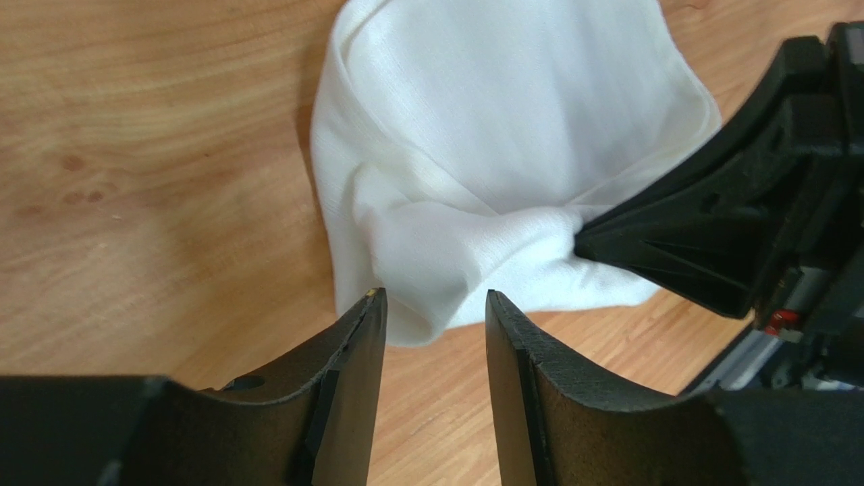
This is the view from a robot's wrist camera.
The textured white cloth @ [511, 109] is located 4.4 in from the end effector's fingertips.
